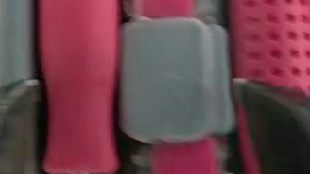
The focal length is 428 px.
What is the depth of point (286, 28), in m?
0.108
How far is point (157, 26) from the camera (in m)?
0.111
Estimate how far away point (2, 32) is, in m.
0.116
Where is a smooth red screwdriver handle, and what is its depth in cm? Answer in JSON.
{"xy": [77, 3], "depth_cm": 11.2}
